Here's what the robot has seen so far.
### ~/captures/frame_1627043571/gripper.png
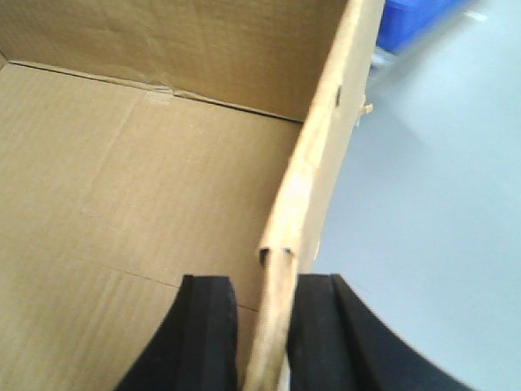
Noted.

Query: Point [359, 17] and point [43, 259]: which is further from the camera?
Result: point [43, 259]
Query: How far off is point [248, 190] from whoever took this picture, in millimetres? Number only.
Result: 318
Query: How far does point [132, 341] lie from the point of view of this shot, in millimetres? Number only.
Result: 283
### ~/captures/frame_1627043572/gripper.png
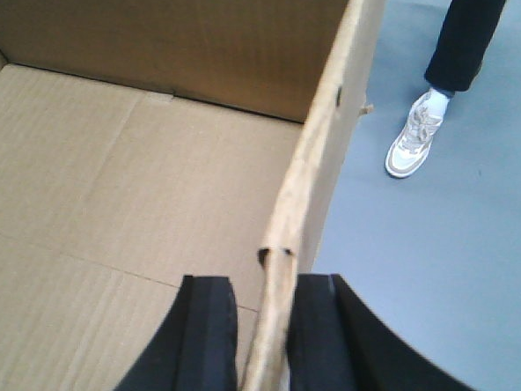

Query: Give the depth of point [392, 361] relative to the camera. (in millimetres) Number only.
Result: 73
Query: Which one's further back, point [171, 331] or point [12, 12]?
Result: point [12, 12]
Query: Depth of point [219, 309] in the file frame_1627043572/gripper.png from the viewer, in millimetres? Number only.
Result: 94
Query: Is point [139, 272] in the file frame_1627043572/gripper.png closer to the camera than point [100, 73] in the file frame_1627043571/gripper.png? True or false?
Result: True.
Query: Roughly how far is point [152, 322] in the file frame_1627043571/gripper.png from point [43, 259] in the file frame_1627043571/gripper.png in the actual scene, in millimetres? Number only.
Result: 92
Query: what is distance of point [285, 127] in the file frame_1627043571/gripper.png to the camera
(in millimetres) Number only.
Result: 340
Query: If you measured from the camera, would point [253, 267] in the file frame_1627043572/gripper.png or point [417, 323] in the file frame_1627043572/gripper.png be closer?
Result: point [253, 267] in the file frame_1627043572/gripper.png
